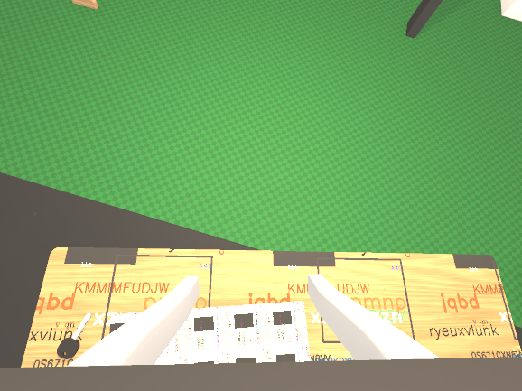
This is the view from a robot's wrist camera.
### What would it take, sideways and vertically, for the arm to point at the key?
left: 22.1cm, then down: 13.9cm

### wrist cam says up or down from the tool axis for the spot at <287, 353>?
down

### Which sits nearest the claw tips: the spot at <486, 279> or the spot at <58, 265>?
the spot at <58, 265>

### How far apart sideways are the gripper tips and the spot at <287, 353>, and in what direction?
right: 4.4cm

### How much farther forward along the approach axis is the key than the fingertips?
roughly 14.6cm

